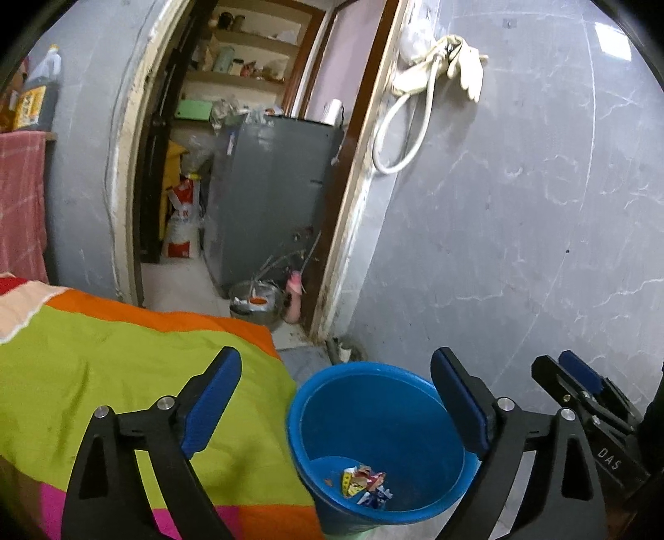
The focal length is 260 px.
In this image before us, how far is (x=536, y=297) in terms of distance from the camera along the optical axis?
442 mm

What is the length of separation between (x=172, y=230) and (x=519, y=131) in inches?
65.83

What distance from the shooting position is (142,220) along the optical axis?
3.588 feet

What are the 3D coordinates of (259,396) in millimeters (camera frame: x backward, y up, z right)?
(-230, -117, -75)

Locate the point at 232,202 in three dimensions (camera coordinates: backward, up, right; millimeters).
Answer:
(-941, 311, -407)

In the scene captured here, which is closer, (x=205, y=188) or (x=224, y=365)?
(x=224, y=365)

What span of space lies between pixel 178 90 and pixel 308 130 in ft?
2.675

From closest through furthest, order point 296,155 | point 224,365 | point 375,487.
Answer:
point 224,365 < point 375,487 < point 296,155

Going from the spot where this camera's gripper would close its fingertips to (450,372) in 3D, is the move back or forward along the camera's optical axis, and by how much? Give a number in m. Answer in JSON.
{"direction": "back", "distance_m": 0.041}

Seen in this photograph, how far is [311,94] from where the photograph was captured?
1425mm

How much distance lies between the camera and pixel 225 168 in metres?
0.951

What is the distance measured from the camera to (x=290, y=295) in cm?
107.4

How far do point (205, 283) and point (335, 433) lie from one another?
1.073 m

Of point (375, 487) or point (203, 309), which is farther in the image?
point (203, 309)

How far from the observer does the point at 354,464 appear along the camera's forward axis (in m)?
0.452

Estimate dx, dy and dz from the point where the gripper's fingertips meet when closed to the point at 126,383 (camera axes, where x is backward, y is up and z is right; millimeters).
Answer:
(-38, -64, -197)

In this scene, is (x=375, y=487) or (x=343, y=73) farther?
(x=343, y=73)

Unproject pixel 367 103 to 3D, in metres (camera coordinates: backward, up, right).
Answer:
(-0.697, 0.589, 0.115)

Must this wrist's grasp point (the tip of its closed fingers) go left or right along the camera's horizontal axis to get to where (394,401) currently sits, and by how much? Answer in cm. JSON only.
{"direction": "right", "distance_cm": 10.6}

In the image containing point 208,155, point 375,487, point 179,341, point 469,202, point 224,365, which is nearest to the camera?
point 224,365

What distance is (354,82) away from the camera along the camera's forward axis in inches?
39.82

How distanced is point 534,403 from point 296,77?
2.183 meters

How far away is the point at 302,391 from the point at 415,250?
23.21 inches

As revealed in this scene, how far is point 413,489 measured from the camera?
12.18 inches

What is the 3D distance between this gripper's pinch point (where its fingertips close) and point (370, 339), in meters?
0.848

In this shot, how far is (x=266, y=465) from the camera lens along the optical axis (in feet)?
0.528

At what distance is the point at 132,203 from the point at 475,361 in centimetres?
101.1
